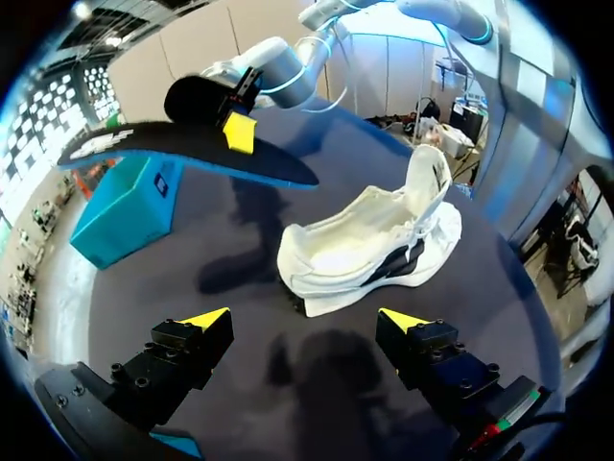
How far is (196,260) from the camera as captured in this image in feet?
1.080

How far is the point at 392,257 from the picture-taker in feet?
0.672

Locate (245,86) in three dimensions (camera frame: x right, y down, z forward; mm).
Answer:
(-69, -170, 179)

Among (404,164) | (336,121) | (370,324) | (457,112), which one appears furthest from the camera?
(457,112)

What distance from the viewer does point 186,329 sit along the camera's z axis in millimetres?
65

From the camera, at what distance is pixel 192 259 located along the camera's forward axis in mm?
332

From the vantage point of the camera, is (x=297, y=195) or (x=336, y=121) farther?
(x=336, y=121)

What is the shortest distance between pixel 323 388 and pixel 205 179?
539mm

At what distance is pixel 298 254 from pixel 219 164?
106mm

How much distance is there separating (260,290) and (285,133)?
0.507 metres

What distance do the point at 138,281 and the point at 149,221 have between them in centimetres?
13.1

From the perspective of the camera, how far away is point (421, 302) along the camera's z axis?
23.8 centimetres

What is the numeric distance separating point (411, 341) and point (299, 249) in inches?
5.26

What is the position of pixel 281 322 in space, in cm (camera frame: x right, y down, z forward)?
(-3.1, 11.5, 25.1)

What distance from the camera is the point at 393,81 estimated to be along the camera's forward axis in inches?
68.34

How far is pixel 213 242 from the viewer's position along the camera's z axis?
0.351 metres

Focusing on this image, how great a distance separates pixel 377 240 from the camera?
0.893 feet

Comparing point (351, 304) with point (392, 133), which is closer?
point (351, 304)

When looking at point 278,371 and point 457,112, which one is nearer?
point 278,371

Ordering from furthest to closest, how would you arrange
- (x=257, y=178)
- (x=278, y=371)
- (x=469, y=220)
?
(x=469, y=220) → (x=278, y=371) → (x=257, y=178)

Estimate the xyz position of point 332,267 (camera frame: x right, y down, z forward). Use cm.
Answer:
(2.8, 3.3, 20.6)

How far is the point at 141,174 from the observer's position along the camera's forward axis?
0.306 metres

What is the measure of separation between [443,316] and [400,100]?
8.992 ft
